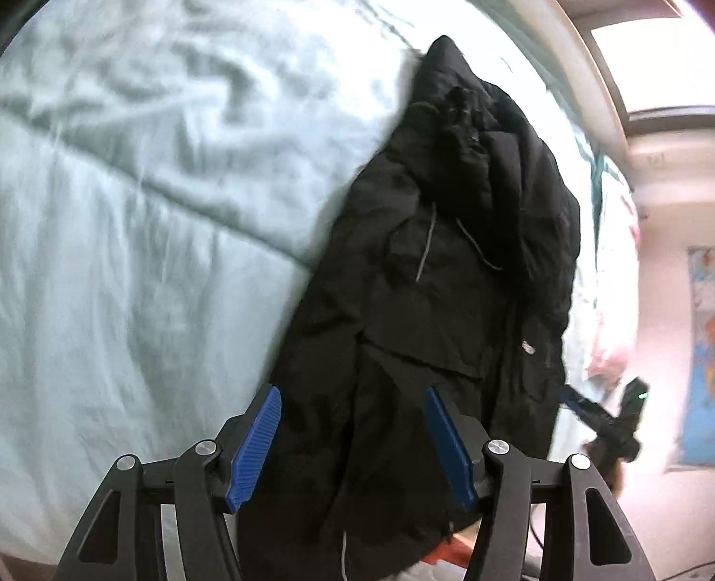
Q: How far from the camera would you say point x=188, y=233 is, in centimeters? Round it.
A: 16 cm
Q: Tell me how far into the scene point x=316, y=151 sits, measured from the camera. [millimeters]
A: 203 mm
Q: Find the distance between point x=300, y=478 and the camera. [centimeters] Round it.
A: 17 cm
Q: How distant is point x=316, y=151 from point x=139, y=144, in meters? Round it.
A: 0.13 m
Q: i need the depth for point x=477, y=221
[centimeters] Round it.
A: 27 cm
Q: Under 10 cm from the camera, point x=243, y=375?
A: no
